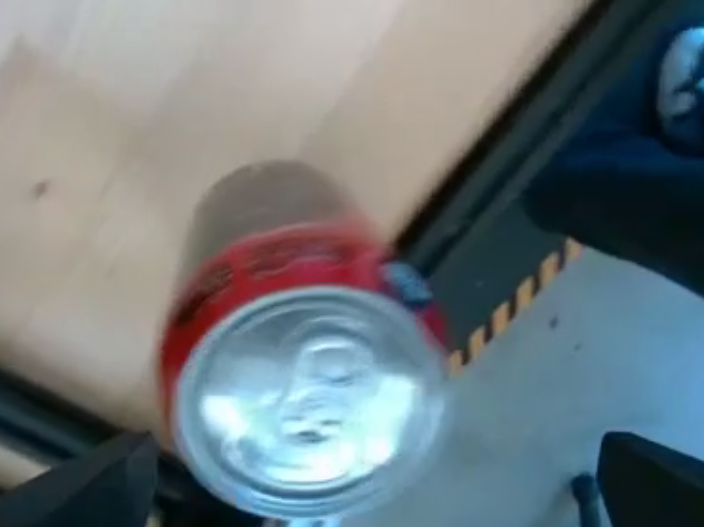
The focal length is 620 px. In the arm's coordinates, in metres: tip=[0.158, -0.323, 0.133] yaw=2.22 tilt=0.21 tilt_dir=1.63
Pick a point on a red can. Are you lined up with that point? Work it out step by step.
Red can: at (303, 402)
Where the gripper would land: (353, 407)
Offset right in the picture ≈ -0.010 m
Offset up in the picture ≈ 0.001 m
Picture right, in the arm's axes = (cos(yaw), sin(yaw)) = (cos(2.22), sin(2.22)) = (-0.605, 0.797)
Picture up, in the arm's axes = (-sin(yaw), cos(yaw)) = (-0.797, -0.605)
Move = offset right × picture right + offset up × picture up = -0.010 × (-0.605, 0.797) + 0.001 × (-0.797, -0.605) = (0.005, -0.009) m
Goal = tip + move = (0.158, -0.323) + (0.005, -0.009) = (0.163, -0.332) m
Length of the move = √(0.005² + (-0.009)²) = 0.010 m
Lined up (within 0.02 m)? 0.010 < 0.02, so yes
